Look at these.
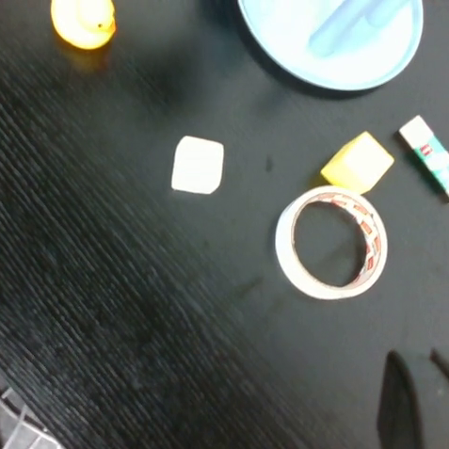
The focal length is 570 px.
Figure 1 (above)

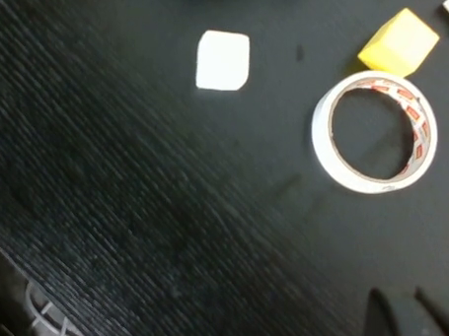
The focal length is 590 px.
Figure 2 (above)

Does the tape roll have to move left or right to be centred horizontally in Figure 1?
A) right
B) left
B) left
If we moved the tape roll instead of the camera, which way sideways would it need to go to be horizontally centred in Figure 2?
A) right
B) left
B) left
